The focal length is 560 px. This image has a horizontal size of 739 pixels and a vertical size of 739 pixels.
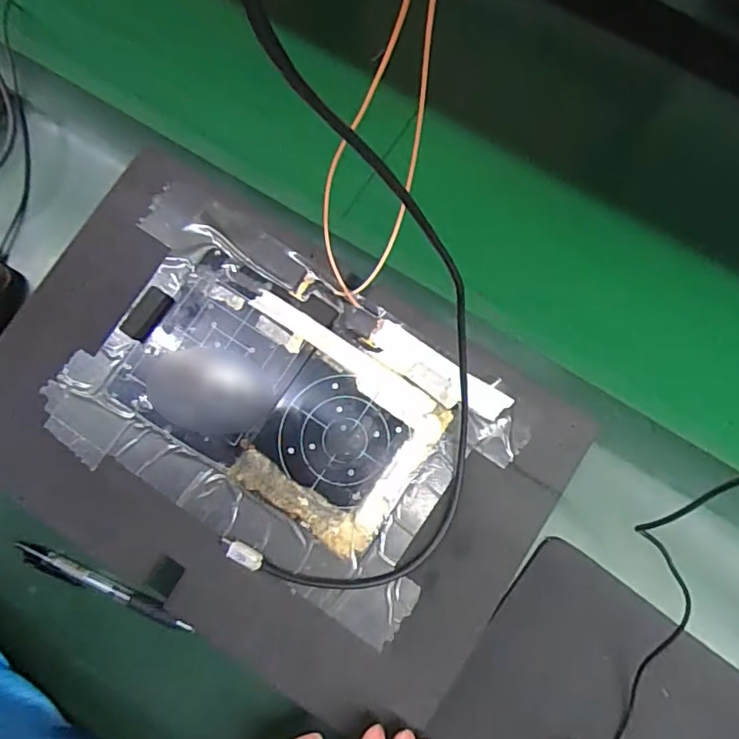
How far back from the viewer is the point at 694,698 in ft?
1.233

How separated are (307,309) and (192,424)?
0.366ft

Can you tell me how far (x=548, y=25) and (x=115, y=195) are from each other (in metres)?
0.411

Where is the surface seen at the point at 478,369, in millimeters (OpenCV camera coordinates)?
(75, 0, 386)

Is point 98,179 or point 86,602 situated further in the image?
point 98,179

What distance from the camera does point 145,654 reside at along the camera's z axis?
1.244 feet

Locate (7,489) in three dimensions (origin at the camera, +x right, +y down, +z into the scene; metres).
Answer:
(-0.239, 0.079, 0.369)

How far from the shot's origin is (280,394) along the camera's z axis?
0.388m

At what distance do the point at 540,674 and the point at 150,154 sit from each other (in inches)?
18.56

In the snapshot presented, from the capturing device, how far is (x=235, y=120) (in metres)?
0.444

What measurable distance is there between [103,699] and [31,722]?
0.156ft

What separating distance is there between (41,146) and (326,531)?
36.3 centimetres

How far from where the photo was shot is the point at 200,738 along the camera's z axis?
36.9 cm

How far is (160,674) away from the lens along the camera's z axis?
37.4 centimetres

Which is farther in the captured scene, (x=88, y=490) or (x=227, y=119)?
(x=227, y=119)

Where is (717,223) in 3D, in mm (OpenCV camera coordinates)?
(368, -154, 591)

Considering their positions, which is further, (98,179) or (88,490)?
(98,179)

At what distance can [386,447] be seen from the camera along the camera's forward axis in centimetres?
38.1

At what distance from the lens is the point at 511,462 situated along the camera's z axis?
378 millimetres

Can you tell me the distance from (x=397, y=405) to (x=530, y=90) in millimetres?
399

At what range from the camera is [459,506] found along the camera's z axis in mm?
375
